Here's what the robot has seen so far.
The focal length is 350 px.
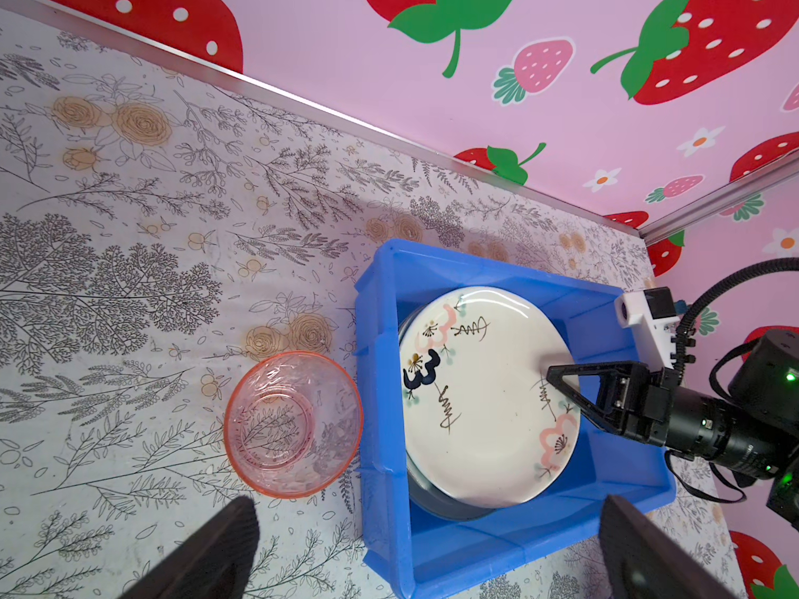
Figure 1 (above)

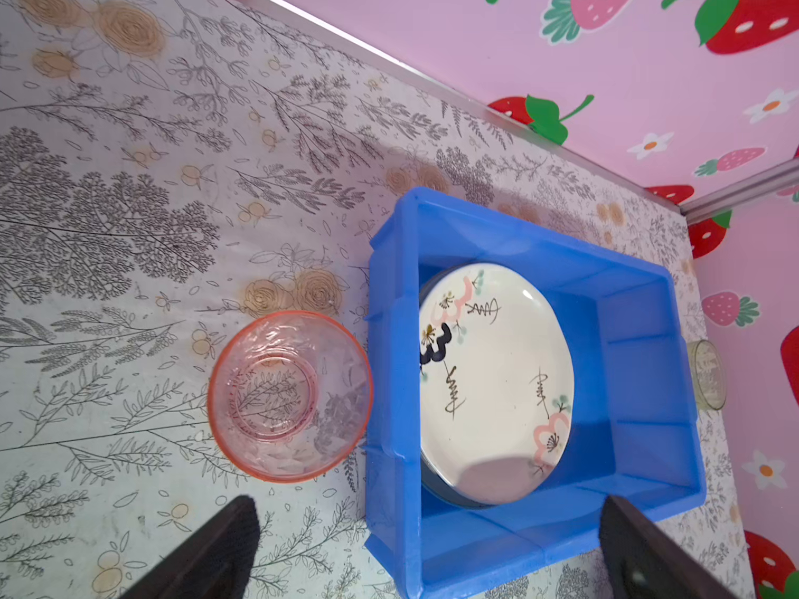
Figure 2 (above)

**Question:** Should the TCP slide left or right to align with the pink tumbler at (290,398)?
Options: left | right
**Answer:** left

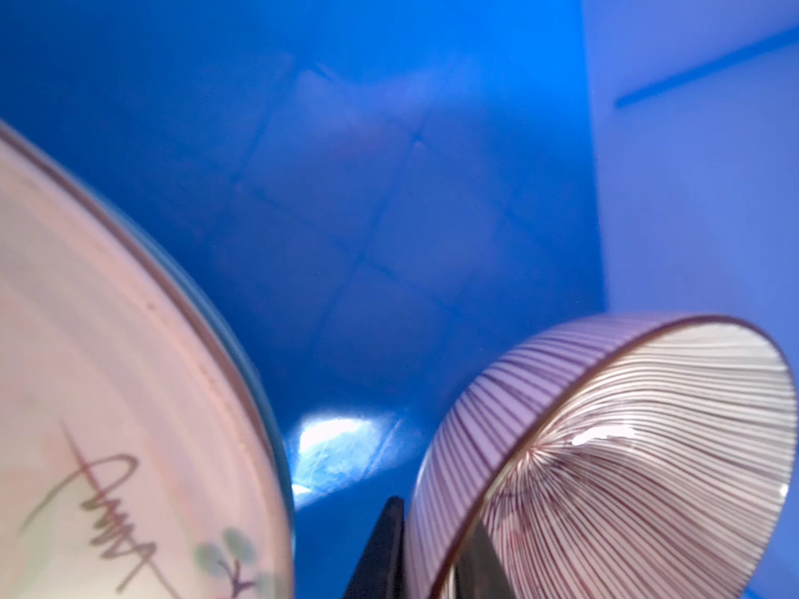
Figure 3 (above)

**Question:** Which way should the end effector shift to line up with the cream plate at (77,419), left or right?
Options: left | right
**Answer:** left

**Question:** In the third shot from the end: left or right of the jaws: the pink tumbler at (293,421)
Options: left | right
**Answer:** left

